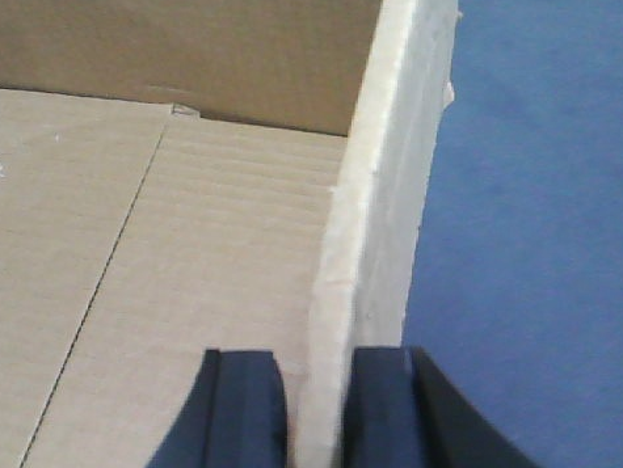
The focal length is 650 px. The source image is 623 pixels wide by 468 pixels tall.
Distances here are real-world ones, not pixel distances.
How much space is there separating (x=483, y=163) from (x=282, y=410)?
0.540 m

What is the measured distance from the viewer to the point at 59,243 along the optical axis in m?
0.333

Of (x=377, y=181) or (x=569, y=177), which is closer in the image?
(x=377, y=181)

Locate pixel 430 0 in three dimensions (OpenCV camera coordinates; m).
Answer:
(0.026, -0.051, 0.140)

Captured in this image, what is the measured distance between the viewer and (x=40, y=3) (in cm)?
31.2

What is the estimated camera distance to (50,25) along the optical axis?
12.82 inches

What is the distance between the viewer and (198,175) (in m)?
0.343

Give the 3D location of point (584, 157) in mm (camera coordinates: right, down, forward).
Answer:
(262, -73, 627)

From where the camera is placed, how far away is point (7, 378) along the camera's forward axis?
0.303 meters

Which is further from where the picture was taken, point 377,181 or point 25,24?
point 25,24

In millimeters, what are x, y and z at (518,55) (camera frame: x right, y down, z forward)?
(226, -195, 708)

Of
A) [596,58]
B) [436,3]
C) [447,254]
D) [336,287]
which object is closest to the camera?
[336,287]

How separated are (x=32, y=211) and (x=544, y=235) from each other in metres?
0.425

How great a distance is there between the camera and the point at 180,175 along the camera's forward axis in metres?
0.344

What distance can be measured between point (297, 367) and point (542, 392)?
0.283 m

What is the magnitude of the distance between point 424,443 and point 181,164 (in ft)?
0.929

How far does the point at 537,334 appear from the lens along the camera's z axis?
524 mm

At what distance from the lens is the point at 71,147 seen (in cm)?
36.1

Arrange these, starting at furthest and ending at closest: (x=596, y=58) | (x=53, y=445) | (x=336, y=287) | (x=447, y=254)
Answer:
(x=596, y=58) → (x=447, y=254) → (x=53, y=445) → (x=336, y=287)

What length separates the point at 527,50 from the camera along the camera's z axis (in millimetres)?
715

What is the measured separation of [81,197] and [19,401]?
0.108 meters

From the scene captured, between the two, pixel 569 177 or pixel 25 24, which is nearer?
pixel 25 24

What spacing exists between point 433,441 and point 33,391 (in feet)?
0.858
